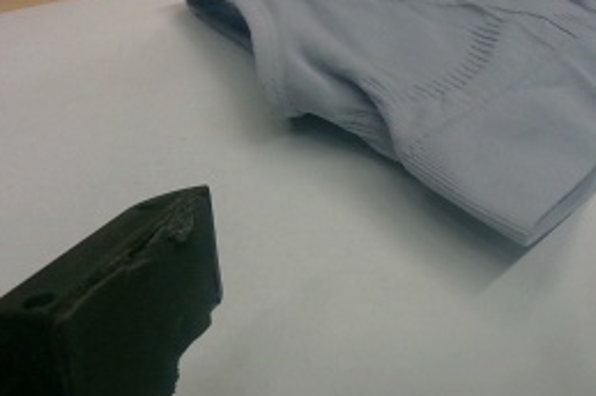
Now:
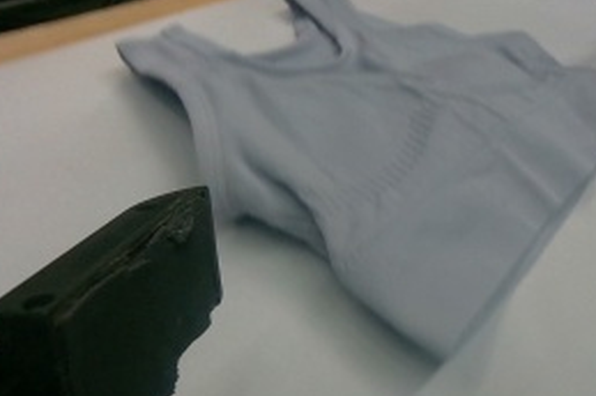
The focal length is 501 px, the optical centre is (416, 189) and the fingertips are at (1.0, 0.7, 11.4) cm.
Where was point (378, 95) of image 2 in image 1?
[439, 11]
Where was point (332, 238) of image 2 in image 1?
[396, 124]
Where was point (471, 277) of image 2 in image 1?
[546, 173]
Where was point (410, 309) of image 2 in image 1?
[482, 192]
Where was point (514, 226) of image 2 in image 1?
[587, 136]
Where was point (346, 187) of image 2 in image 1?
[409, 84]
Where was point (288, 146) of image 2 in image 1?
[348, 47]
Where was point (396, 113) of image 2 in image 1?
[458, 27]
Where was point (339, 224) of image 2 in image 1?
[403, 113]
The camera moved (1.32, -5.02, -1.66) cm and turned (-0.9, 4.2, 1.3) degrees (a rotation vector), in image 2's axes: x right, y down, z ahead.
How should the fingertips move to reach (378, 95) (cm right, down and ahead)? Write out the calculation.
Same point in image 1: (439, 11)
Lens distortion: small
With the camera's turn undone = (439, 11) rotated by (0.9, -4.2, -1.3) degrees = (398, 2)
Disparity in y = 2 - 95 = -93 px
Pixels from centre = 2 - 189 = -187 px
Depth = (focal length × move down - pixels from centre × move ahead) / disparity = (501 × (-5.02) - (-187) × (-1.66)) / (-93) = (-2515.02 - 310.42) / (-93) = -2825.44 / (-93) = 30.4 cm
Right of the camera = (x - centre x) × depth / focal length = (378 - 416) × 30.4 / 501 = -2.3 cm
Down from the camera = (y - centre y) × depth / focal length = (95 - 189) × 30.4 / 501 = -5.7 cm
From the fingertips = (right, down, depth) - fingertips = (-2.3, -5.7, 30.4) - (1.0, 0.7, 11.4) = (-3.3, -6.4, 19.0) cm
Between the fingers? no
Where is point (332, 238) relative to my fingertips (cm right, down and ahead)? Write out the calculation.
Same point in image 1: (396, 124)
Lens distortion: small
With the camera's turn undone = (396, 124) rotated by (0.9, -4.2, -1.3) degrees = (357, 116)
Disparity in y = 116 - 238 = -122 px
Pixels from centre = 116 - 189 = -73 px
Depth = (focal length × move down - pixels from centre × move ahead) / disparity = (501 × (-5.02) - (-73) × (-1.66)) / (-122) = (-2515.02 - 121.18) / (-122) = -2636.2 / (-122) = 21.6 cm
Right of the camera = (x - centre x) × depth / focal length = (332 - 416) × 21.6 / 501 = -3.6 cm
Down from the camera = (y - centre y) × depth / focal length = (238 - 189) × 21.6 / 501 = 2.1 cm
From the fingertips = (right, down, depth) - fingertips = (-3.6, 2.1, 21.6) - (1.0, 0.7, 11.4) = (-4.6, 1.4, 10.2) cm
Between the fingers? no
